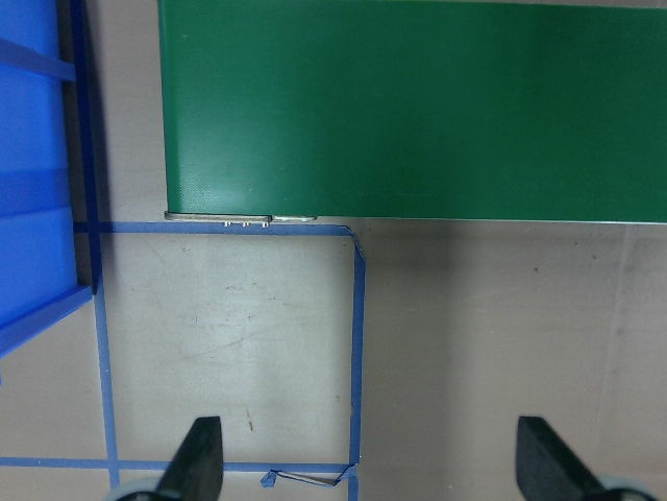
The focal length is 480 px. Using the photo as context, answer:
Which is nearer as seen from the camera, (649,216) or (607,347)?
(649,216)

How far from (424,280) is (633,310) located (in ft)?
0.649

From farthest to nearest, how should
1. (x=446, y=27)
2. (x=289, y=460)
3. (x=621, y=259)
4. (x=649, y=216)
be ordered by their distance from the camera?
(x=289, y=460), (x=621, y=259), (x=649, y=216), (x=446, y=27)

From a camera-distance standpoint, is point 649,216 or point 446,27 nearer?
point 446,27

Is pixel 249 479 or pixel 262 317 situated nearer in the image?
pixel 262 317

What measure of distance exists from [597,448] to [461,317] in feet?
0.648

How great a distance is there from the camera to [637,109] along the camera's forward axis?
0.349 metres

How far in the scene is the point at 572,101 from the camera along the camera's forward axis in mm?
347

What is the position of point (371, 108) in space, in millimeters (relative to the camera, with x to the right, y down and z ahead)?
(25, -104, 348)

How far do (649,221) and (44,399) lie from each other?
0.555 metres

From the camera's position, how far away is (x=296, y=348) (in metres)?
0.458

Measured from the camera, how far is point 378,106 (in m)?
0.348

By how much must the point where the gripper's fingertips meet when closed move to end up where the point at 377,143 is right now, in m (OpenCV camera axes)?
(0.018, -0.137, 0.192)

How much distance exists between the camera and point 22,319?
1.139ft

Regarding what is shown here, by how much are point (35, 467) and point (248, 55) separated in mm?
450

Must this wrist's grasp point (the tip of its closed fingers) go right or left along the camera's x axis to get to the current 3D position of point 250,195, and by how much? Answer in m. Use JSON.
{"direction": "left", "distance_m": 0.076}

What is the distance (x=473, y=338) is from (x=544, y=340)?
2.64 inches

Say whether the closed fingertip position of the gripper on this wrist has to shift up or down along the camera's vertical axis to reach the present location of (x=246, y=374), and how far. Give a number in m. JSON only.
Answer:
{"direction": "down", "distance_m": 0.059}

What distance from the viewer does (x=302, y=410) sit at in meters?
0.470

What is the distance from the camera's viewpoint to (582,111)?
34.9cm

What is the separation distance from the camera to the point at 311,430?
18.67 inches

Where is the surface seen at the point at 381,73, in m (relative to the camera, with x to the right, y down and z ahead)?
(0.032, -0.127, 0.343)

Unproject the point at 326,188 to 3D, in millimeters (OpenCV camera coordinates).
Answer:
(-7, -47, 357)

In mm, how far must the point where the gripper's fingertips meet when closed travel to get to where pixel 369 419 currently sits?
330

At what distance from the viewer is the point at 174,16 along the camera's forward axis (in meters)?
0.333

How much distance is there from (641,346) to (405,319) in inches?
8.89

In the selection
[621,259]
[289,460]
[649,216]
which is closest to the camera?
[649,216]
